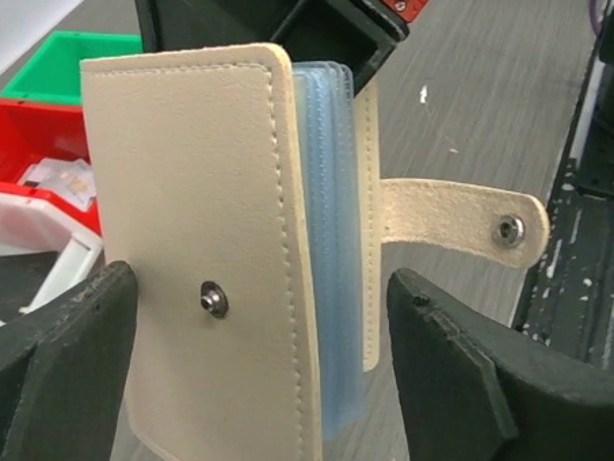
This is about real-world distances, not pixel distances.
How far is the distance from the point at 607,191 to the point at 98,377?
530 mm

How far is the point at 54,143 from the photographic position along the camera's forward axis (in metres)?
0.626

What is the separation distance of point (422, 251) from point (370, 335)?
0.365 metres

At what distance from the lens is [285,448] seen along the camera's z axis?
13.1cm

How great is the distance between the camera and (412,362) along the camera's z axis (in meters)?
0.123

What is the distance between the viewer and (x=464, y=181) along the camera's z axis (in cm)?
57.0

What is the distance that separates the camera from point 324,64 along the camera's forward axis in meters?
0.129

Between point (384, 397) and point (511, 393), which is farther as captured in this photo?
point (384, 397)

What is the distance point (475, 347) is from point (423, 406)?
2.9cm

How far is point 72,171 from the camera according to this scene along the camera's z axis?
627 millimetres

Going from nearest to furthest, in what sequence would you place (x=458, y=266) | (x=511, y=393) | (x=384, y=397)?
(x=511, y=393), (x=384, y=397), (x=458, y=266)

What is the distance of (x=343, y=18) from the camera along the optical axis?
0.453 ft

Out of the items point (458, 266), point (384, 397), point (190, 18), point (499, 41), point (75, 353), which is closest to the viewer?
point (75, 353)

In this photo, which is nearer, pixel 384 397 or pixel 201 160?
pixel 201 160

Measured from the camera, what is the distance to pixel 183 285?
13.6 centimetres

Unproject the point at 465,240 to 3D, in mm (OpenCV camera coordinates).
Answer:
(47, 3, 179)

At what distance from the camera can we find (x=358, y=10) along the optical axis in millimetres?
136

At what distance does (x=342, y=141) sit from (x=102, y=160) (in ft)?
0.194

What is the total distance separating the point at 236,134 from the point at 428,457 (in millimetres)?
72

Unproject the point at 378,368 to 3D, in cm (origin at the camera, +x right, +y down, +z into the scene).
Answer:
(5.5, 10.7, 46.6)

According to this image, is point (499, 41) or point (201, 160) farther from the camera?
point (499, 41)

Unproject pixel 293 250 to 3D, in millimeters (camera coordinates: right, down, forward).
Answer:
(-3, 4, 116)

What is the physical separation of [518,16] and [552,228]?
0.327m
